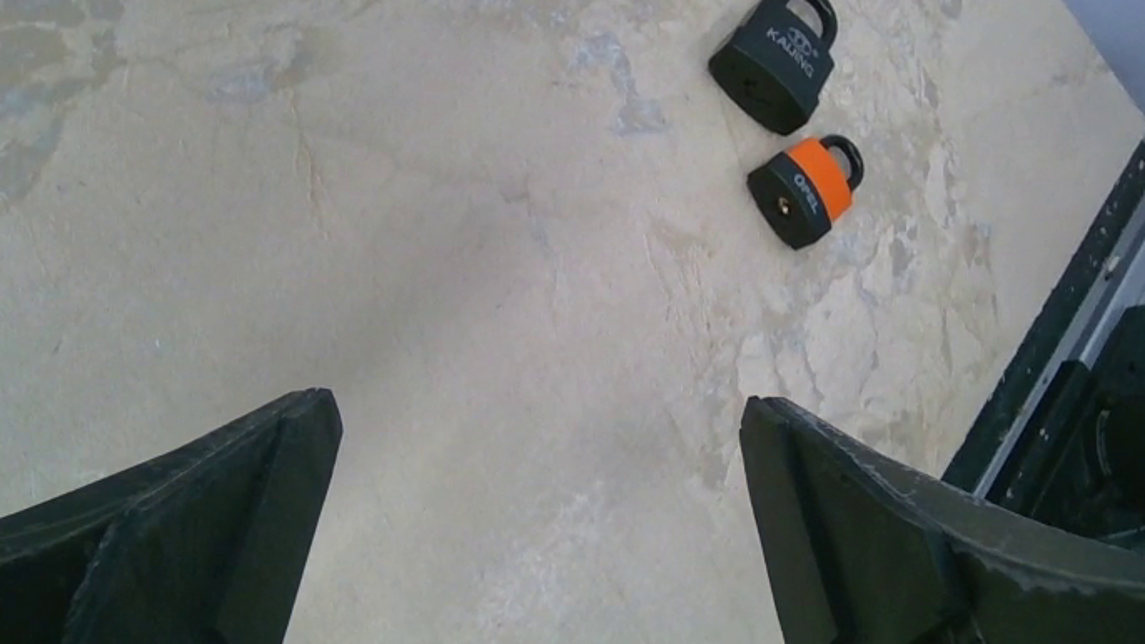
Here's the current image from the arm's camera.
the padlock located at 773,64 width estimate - 5.1 centimeters.
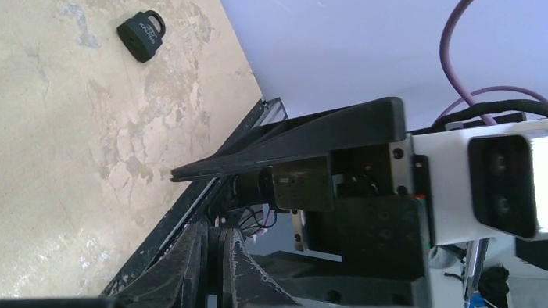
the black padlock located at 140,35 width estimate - 5.2 centimeters.
